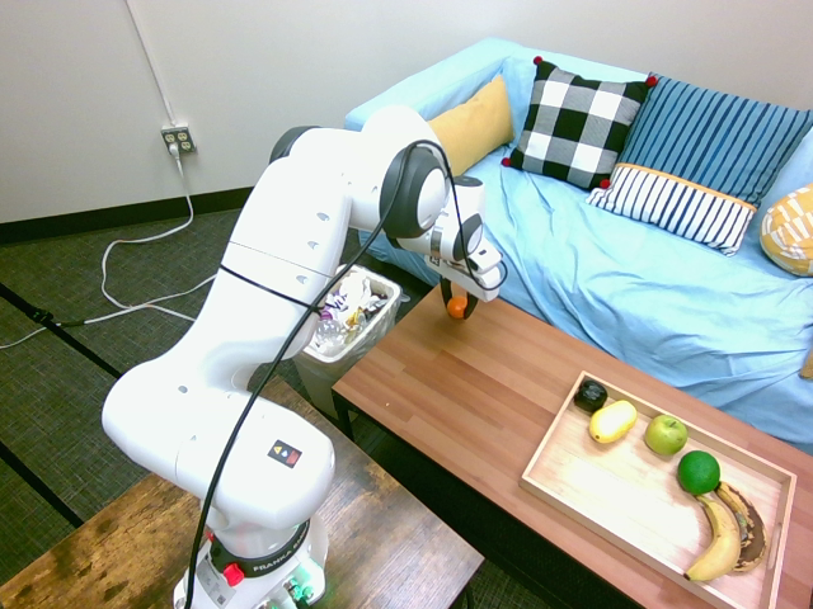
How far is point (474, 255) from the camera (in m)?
1.049
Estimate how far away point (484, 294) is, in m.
1.083
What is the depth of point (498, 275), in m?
1.074
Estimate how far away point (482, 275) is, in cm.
105.2
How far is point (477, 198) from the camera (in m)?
0.976
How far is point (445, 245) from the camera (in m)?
0.945
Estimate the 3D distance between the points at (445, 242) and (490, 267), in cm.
15.3
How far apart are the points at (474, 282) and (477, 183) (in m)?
0.219
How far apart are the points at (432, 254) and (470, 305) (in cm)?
22.2
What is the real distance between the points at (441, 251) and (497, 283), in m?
0.184
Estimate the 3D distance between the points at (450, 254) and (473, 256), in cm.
10.7
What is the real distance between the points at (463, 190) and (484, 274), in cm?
18.6
